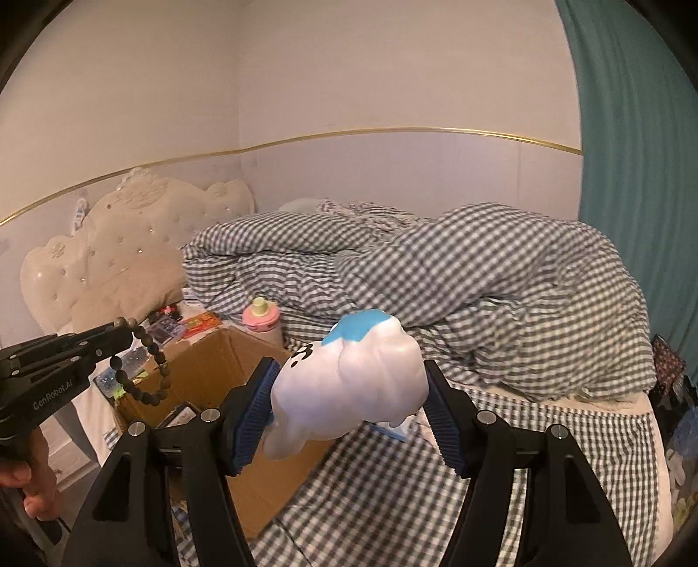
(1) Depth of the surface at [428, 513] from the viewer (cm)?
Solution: Approximately 27.5 cm.
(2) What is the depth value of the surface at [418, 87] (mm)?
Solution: About 1001 mm.
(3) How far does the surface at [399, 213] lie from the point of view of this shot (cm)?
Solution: Close to 105.1 cm.
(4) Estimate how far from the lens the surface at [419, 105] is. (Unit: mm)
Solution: The depth is 1044 mm.
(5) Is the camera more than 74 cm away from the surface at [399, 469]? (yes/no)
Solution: No
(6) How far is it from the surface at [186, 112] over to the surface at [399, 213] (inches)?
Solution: My estimate is 58.1 in.
